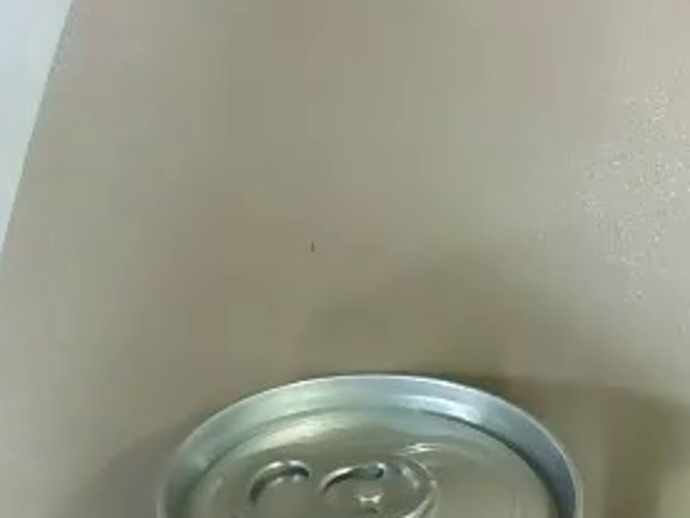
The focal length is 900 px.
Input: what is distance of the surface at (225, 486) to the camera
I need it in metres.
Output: 0.109
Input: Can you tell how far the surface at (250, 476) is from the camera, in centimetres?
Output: 11.0
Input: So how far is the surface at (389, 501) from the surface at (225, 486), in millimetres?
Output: 21
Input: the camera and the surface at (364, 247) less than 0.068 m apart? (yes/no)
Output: no
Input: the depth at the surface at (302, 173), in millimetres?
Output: 122
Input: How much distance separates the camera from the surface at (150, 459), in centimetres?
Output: 13.8
